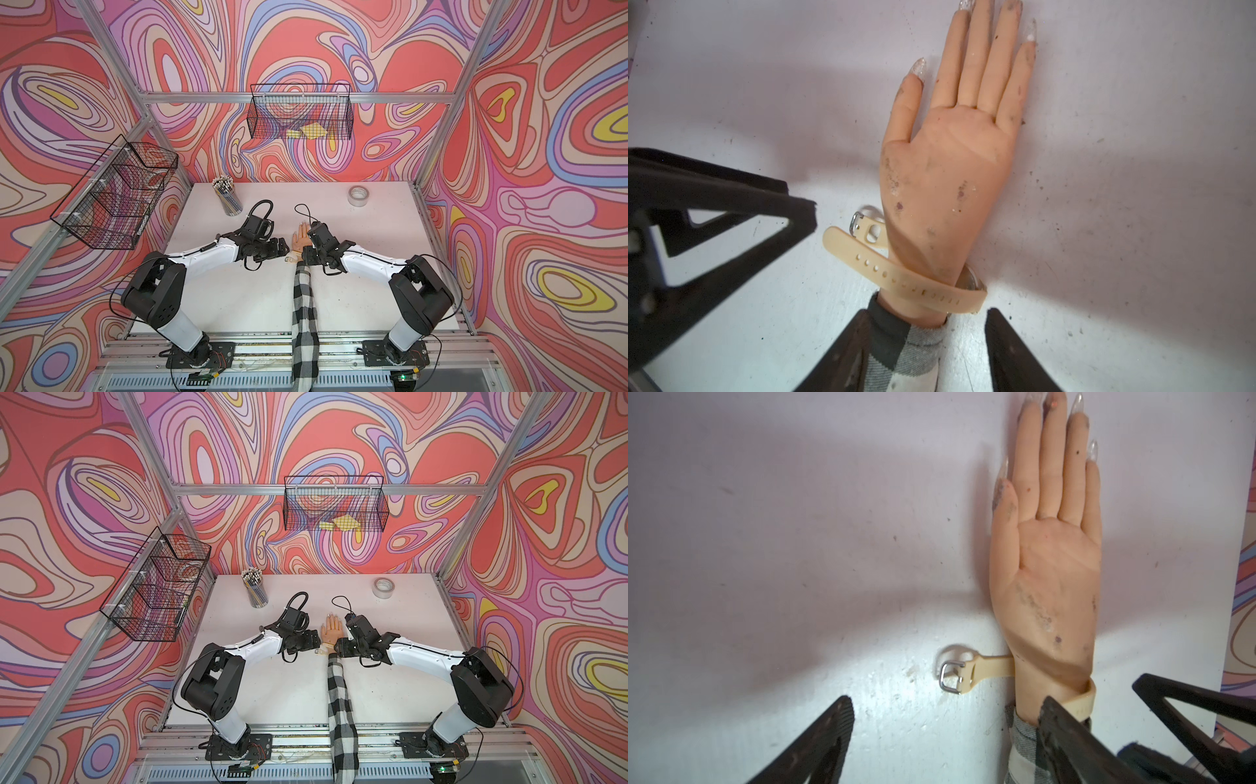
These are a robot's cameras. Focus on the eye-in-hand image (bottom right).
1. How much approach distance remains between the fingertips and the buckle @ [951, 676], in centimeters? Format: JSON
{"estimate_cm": 4}
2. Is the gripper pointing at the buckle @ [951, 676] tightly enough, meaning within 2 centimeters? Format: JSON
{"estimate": false}
